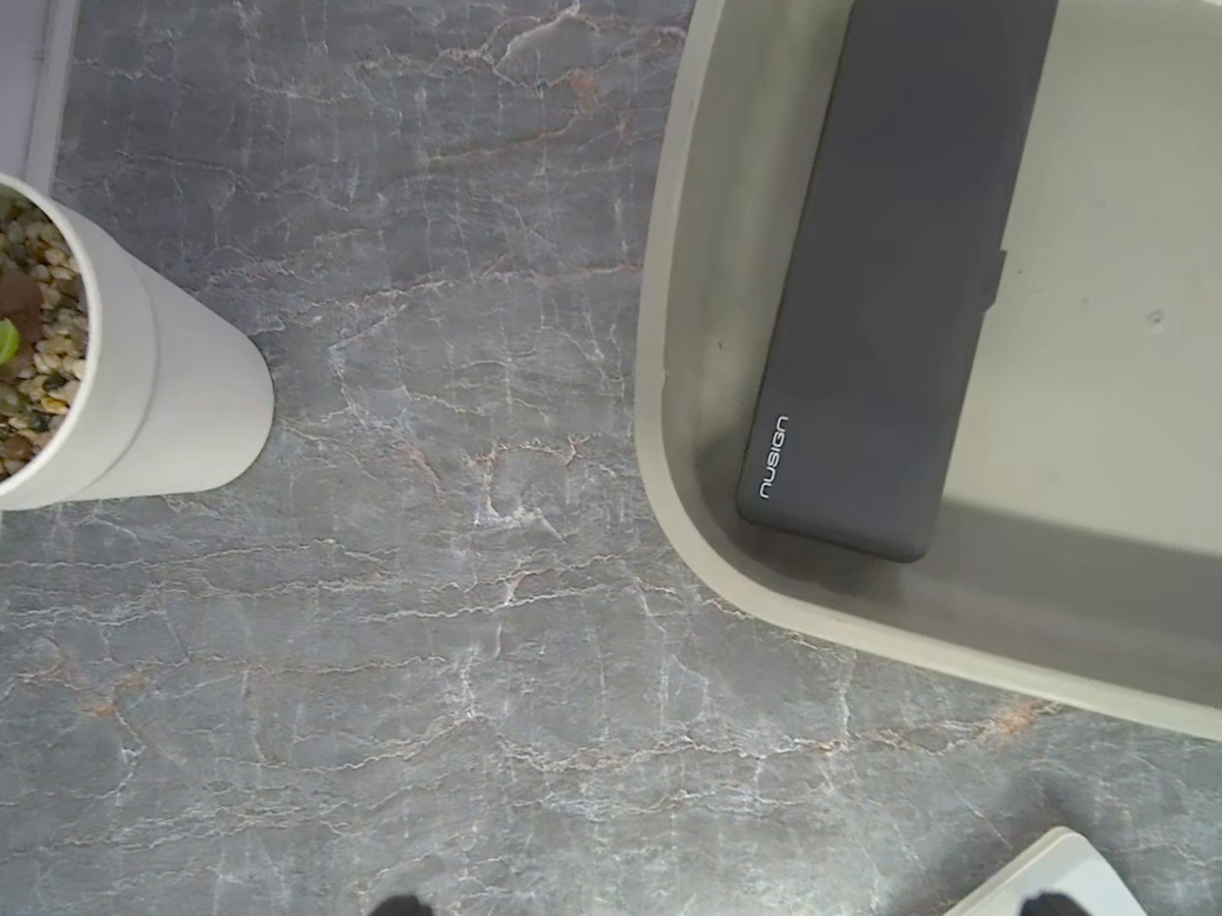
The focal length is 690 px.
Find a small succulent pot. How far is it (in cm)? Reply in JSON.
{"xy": [163, 400], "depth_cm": 21.9}
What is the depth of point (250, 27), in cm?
28.6
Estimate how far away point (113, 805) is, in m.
0.28
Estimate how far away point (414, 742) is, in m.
0.28
